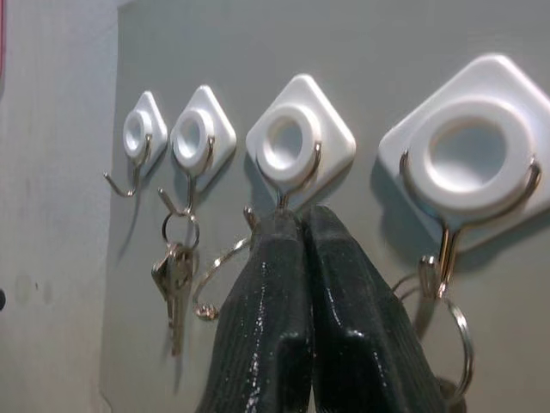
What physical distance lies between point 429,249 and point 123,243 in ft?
0.765

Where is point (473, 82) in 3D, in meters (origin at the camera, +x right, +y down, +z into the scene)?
(0.058, -0.035, 0.101)

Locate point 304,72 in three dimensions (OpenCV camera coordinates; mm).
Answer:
(13, -55, 147)

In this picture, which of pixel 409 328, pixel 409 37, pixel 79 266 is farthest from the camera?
pixel 79 266

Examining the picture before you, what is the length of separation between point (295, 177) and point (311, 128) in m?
0.020

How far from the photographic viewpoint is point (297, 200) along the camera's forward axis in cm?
14.8

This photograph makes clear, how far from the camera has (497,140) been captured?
9.5 cm

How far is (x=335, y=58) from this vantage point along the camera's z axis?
13.6cm

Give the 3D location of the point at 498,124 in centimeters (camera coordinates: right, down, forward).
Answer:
(6.1, -2.1, 9.4)

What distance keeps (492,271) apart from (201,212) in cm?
14.5

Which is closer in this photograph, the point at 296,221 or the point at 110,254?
the point at 296,221

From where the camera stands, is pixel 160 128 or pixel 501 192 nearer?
pixel 501 192

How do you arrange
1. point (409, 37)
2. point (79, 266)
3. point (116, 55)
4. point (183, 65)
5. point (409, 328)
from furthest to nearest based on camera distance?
1. point (79, 266)
2. point (116, 55)
3. point (183, 65)
4. point (409, 37)
5. point (409, 328)

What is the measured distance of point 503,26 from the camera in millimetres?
99

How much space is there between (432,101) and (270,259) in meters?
0.077

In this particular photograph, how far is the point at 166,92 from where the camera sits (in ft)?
0.731

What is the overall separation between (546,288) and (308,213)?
0.066m

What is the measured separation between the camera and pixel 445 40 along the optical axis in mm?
109

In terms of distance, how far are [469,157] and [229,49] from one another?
13.3 cm

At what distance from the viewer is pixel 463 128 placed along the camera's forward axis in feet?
0.330

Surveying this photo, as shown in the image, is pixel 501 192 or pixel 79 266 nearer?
pixel 501 192

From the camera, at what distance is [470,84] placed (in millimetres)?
102

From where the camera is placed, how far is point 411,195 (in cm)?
11.3
